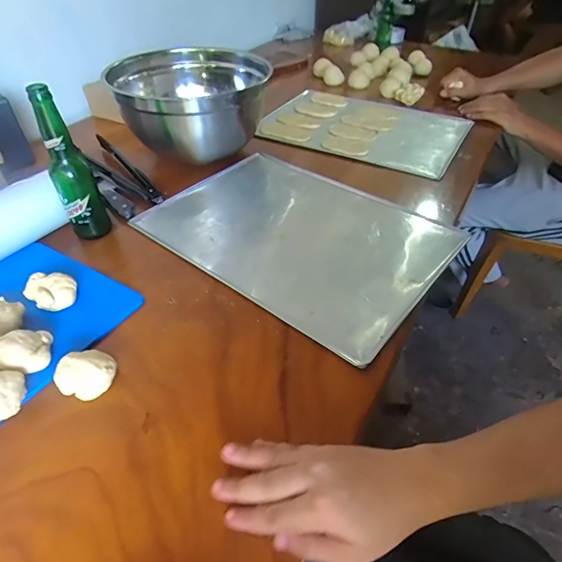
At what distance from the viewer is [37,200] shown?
0.573 metres

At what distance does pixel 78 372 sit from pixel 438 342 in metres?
1.243

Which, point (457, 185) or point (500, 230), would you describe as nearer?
point (457, 185)

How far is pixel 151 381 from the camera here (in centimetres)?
43.2

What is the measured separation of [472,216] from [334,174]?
0.567 metres

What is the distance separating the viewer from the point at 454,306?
1.511 meters

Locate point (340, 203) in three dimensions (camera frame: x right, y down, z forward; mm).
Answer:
(103, -133, 677)

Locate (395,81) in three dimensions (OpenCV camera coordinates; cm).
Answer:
(31.3, -54.6, 107.3)

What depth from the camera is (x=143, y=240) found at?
2.038 feet

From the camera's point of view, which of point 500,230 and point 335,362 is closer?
point 335,362

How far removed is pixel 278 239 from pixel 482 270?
1.091 m

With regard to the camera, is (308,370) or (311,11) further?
(311,11)

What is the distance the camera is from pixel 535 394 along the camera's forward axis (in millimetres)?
1267

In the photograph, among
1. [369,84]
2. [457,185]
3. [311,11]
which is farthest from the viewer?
[311,11]

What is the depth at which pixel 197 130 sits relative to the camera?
0.730 meters

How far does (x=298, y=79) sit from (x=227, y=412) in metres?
1.108

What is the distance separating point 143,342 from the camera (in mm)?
471

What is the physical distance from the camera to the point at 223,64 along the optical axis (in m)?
0.813

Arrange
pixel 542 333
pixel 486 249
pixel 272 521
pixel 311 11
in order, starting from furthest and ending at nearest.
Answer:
pixel 311 11
pixel 542 333
pixel 486 249
pixel 272 521

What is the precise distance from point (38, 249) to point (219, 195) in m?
0.302

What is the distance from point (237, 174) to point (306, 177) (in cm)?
13.5

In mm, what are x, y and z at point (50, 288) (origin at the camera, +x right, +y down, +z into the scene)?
(-285, 9, 484)

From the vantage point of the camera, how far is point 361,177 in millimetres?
830
